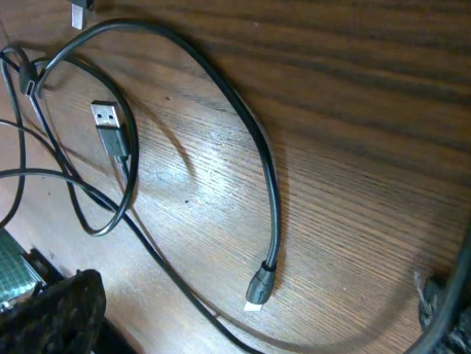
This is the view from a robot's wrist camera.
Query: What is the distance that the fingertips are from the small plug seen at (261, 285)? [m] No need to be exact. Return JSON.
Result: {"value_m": 0.05}
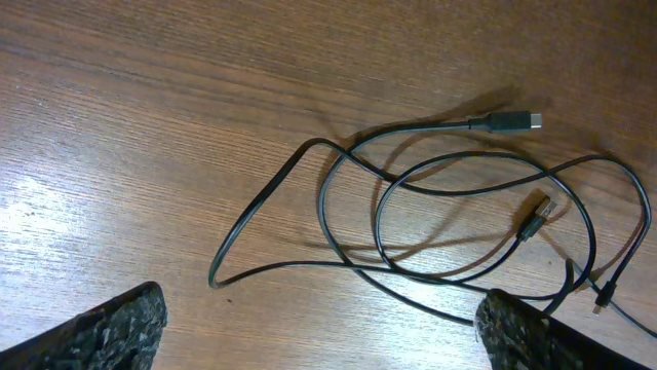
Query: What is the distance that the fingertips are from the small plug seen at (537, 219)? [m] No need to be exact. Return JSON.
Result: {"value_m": 0.21}
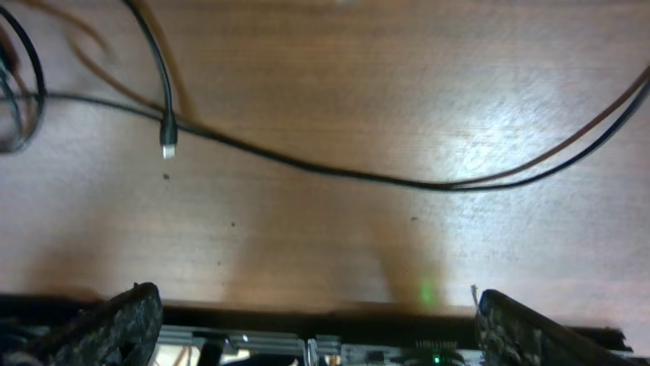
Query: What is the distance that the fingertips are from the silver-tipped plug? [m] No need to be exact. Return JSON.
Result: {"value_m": 0.17}
